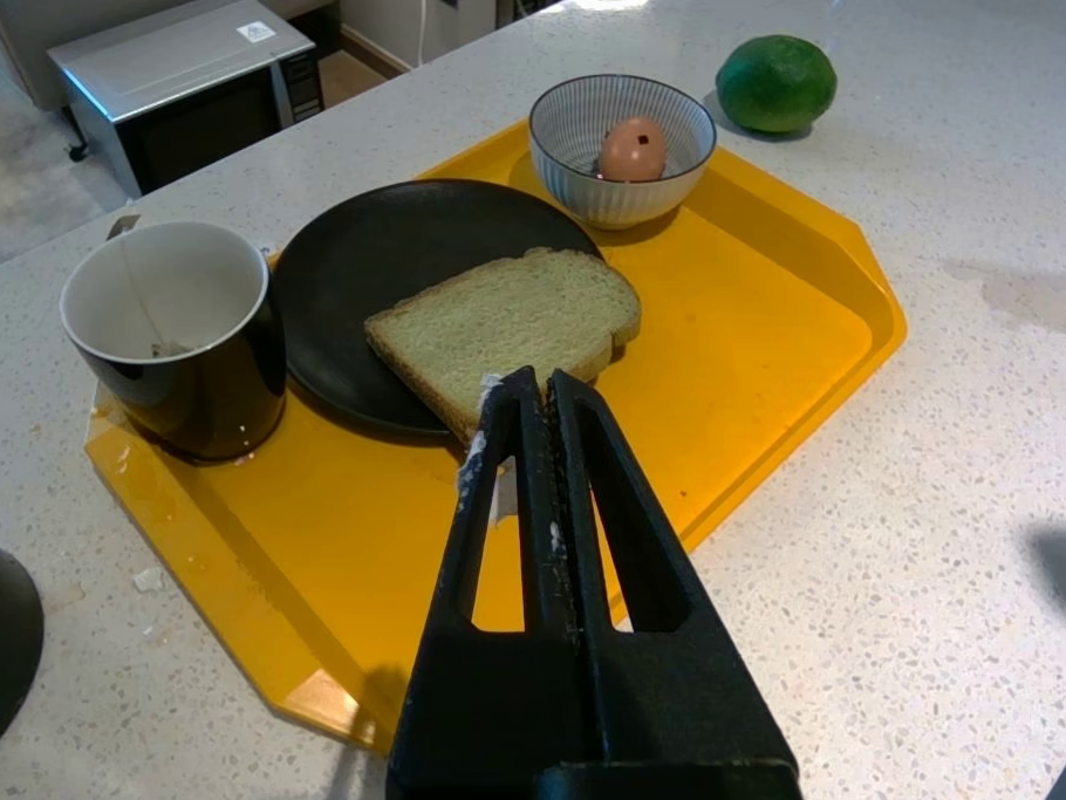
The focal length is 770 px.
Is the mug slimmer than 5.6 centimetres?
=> No.
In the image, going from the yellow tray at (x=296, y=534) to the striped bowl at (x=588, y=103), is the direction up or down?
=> up
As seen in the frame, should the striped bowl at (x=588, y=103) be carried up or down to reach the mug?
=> down
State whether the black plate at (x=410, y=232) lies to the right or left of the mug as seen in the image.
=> right
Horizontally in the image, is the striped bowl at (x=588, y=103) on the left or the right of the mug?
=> right
